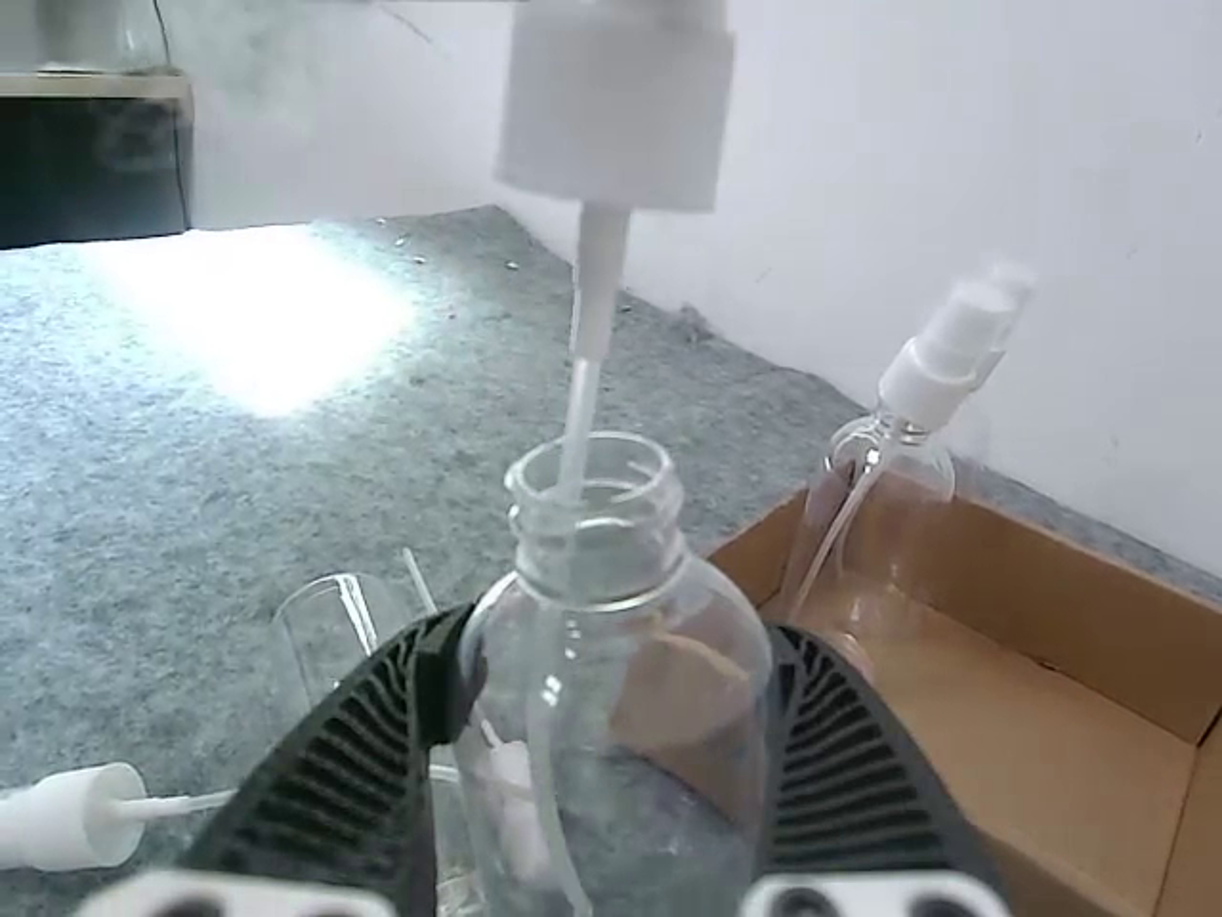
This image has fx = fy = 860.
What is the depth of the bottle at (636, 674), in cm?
11.2
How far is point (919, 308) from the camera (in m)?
0.532
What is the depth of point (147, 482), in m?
0.357
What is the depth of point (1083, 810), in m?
0.284
